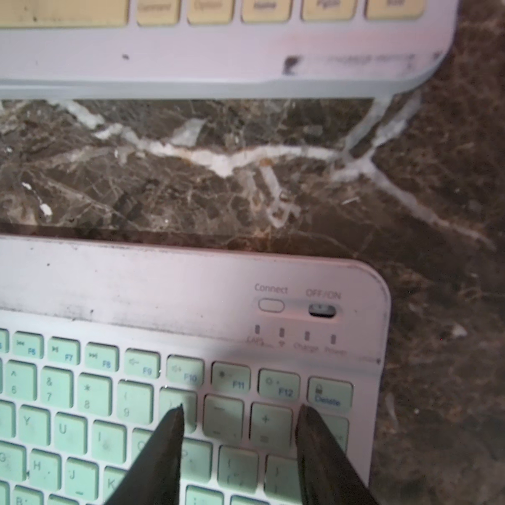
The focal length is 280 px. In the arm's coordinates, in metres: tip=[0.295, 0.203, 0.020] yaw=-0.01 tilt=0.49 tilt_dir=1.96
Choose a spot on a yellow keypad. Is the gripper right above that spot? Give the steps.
Yellow keypad: pixel (143, 43)
Where the gripper would land: (239, 421)
Gap right in the image ~ -0.029 m
Gap up in the image ~ 0.115 m
Image right, in the arm's axes = (cos(yaw), sin(yaw)) = (cos(-0.01), sin(-0.01)) = (1.000, -0.010)
Image up, in the arm's axes = (-sin(yaw), cos(yaw)) = (0.010, 1.000)
Move = gap right * image right + gap up * image up = -0.029 * (1.000, -0.010) + 0.115 * (0.010, 1.000) = (-0.028, 0.115) m
Goal = tip + move = (0.295, 0.203) + (-0.028, 0.115) = (0.267, 0.318) m
Length of the move = sqrt((-0.028)**2 + 0.115**2) = 0.118 m
Lined up (within 0.02 m)? 0.118 >= 0.02, so no
